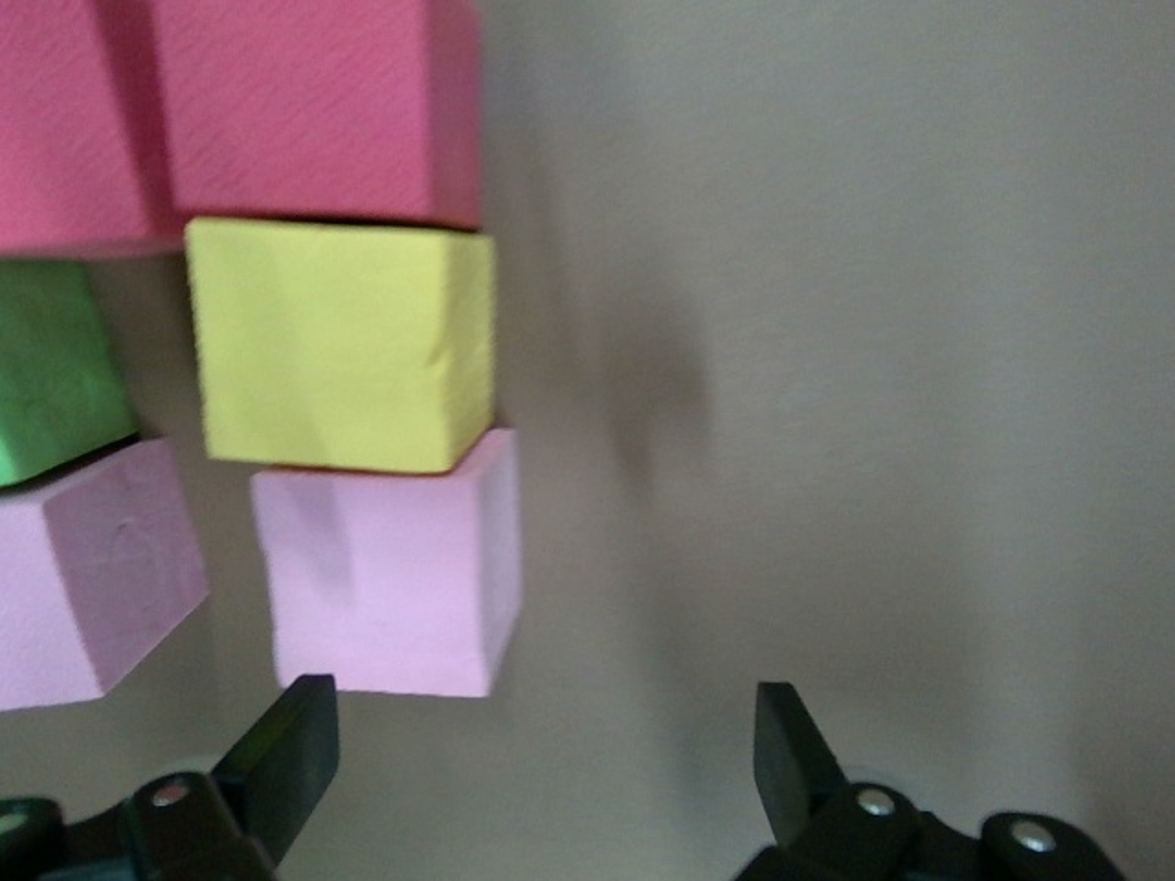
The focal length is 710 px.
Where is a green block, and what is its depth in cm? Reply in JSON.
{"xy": [63, 395], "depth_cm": 20.8}
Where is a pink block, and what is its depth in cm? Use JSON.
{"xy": [393, 569], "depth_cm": 18.5}
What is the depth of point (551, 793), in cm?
26.8
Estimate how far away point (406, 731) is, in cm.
26.5
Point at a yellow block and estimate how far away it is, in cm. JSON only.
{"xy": [344, 338], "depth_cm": 16.9}
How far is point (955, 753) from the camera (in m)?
0.25
